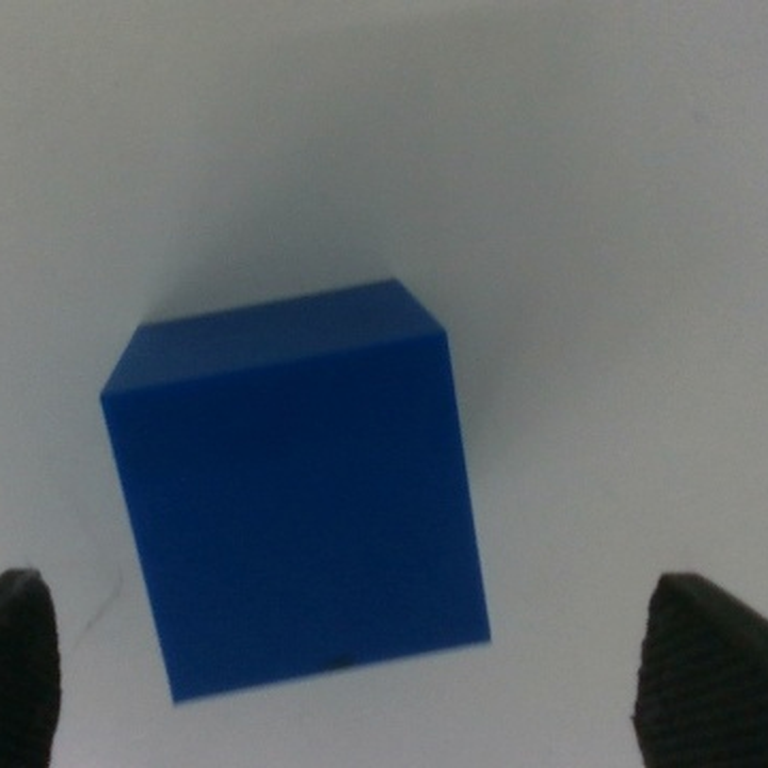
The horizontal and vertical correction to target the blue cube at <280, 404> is 1.0 cm left and 2.0 cm up.
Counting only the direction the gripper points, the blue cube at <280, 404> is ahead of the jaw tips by 2.9 cm.
